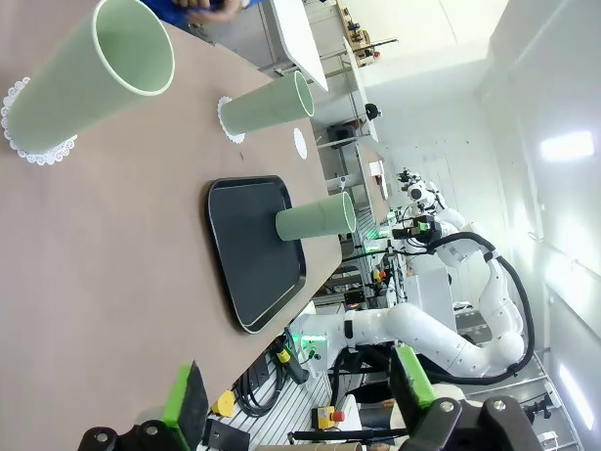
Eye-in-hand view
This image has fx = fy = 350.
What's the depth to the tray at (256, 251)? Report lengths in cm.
65 cm
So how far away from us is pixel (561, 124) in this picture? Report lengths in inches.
91 in
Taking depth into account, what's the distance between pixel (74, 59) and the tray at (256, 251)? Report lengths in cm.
50 cm
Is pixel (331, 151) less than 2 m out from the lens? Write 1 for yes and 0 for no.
0
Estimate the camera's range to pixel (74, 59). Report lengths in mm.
179 mm
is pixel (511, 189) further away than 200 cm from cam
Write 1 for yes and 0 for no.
1
